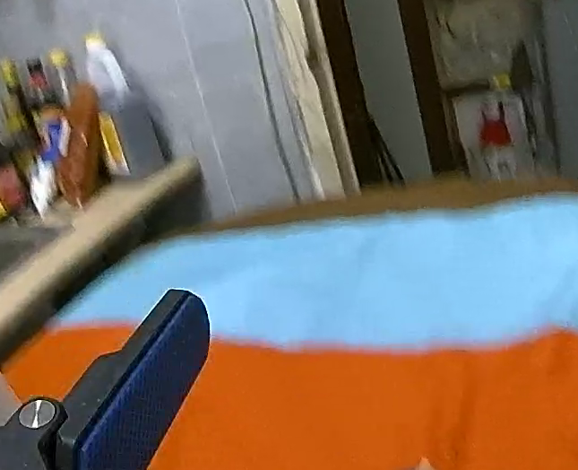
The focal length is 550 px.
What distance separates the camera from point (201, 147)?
92.4 centimetres

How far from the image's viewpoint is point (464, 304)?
37.6cm

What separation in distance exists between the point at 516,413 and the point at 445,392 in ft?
0.158

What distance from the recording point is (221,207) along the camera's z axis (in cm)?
96.8

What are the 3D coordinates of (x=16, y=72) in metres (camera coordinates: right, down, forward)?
(-0.572, -0.290, 0.990)

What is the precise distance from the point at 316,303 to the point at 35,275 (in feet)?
1.411

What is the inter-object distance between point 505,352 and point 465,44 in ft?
5.851

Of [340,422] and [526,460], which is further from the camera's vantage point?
[340,422]

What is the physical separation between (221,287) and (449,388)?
234mm

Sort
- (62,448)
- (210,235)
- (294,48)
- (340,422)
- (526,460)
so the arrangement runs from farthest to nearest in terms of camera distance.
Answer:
1. (294,48)
2. (210,235)
3. (340,422)
4. (526,460)
5. (62,448)

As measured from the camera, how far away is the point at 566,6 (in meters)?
0.877

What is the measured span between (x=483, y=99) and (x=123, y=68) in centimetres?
141.9

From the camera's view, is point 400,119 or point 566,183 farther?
point 400,119

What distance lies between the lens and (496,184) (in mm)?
489

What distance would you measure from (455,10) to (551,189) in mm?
1631

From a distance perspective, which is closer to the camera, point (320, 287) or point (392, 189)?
point (320, 287)

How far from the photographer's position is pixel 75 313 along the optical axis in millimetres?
528

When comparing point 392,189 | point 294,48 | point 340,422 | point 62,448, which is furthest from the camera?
point 294,48

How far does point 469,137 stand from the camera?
79.12 inches

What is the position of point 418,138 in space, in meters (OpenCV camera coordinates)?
(0.496, -0.368, 2.048)

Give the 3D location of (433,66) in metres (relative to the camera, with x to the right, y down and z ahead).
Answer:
(0.515, -0.609, 1.884)

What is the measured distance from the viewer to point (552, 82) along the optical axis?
95.9 cm

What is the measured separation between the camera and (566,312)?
330mm
